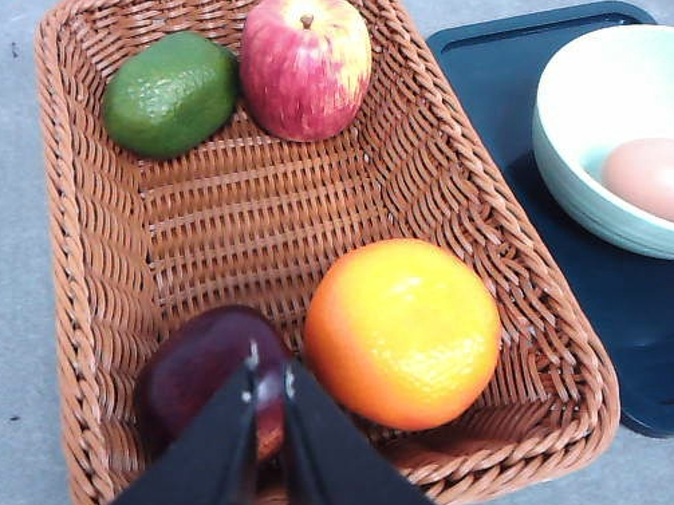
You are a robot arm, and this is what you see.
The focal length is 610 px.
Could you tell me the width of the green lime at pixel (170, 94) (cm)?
5 cm
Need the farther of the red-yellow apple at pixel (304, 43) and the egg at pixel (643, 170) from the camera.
the egg
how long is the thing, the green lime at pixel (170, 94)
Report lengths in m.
0.08 m
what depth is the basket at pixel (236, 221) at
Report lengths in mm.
322 mm
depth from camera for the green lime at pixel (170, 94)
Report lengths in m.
0.31 m
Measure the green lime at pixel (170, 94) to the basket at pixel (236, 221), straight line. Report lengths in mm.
73 mm
